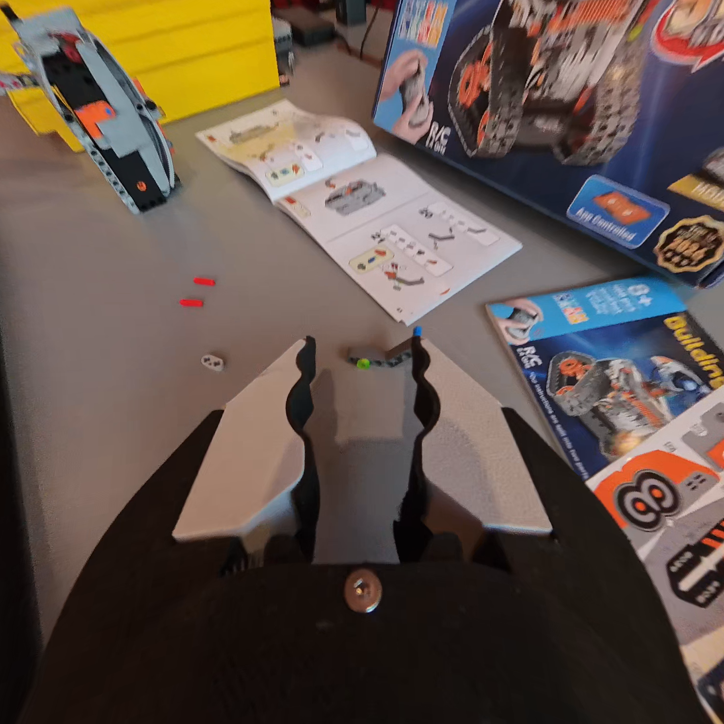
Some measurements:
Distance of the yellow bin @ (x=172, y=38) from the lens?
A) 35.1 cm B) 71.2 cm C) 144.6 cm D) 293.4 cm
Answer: A)
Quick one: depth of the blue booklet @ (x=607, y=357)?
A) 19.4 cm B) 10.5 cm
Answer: A)
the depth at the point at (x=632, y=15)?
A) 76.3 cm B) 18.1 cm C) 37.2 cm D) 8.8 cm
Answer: B)
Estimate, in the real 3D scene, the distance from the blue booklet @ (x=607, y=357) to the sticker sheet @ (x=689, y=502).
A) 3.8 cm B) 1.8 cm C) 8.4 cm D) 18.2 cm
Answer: C)
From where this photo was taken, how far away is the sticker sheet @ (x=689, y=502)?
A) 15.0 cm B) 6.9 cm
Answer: A)
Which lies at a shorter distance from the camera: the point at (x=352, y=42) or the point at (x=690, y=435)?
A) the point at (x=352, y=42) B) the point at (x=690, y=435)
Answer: B)
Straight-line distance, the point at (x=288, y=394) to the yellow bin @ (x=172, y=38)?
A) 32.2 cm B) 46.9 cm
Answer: B)
